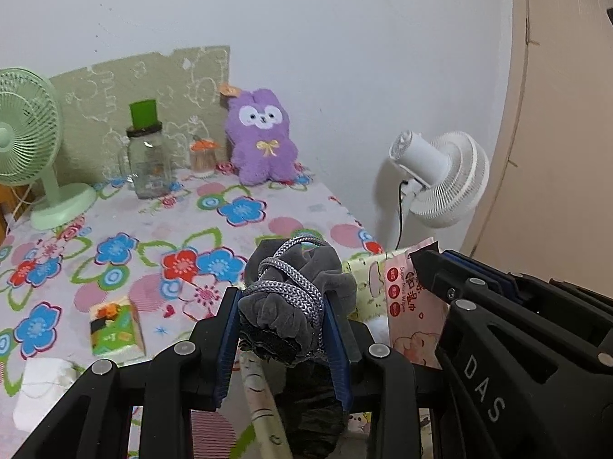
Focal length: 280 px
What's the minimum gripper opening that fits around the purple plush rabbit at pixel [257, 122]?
roughly 12.1 cm
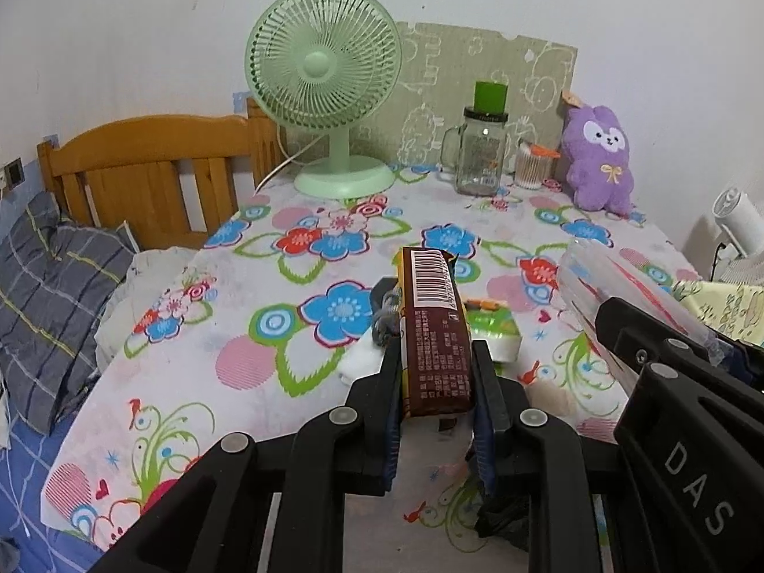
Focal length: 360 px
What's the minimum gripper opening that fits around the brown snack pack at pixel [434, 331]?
roughly 2.1 cm
